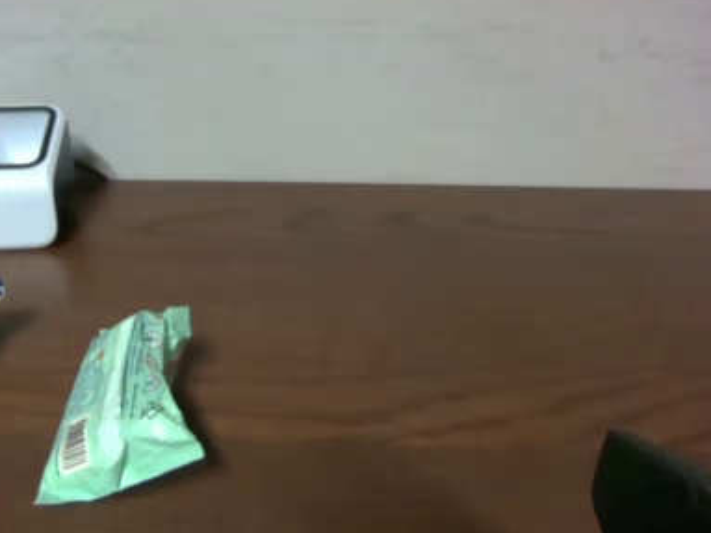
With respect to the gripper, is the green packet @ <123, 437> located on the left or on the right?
left
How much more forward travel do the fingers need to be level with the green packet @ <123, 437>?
15.1 cm
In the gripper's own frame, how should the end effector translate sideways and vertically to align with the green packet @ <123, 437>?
left: 7.2 cm / down: 11.3 cm
